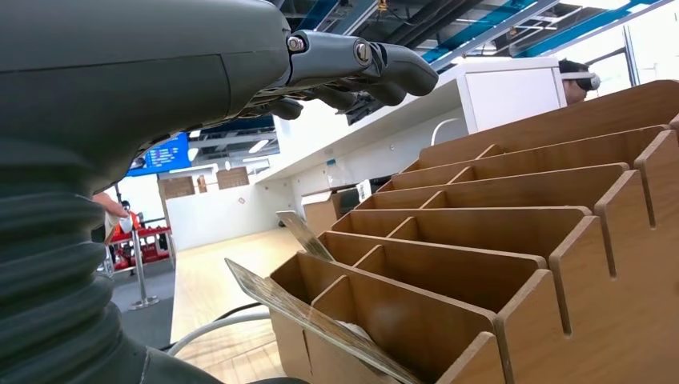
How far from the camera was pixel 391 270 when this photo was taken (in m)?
0.179

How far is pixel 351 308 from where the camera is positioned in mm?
173

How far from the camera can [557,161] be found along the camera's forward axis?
15.6cm
